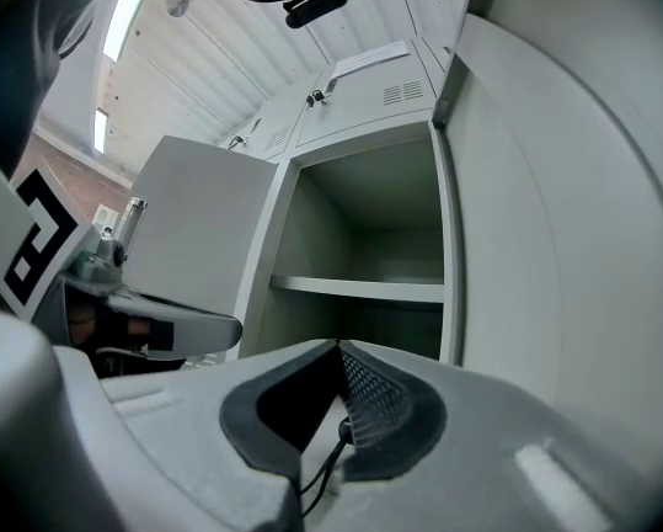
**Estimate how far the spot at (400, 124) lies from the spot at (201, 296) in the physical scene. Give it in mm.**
379 mm

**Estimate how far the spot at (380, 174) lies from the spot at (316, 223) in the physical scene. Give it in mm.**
179 mm

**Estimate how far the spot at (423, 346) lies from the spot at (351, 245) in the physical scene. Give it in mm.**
365 mm

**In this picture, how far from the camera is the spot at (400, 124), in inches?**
8.1 in

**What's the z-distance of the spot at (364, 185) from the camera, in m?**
0.369 m

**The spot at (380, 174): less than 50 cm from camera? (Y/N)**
Y

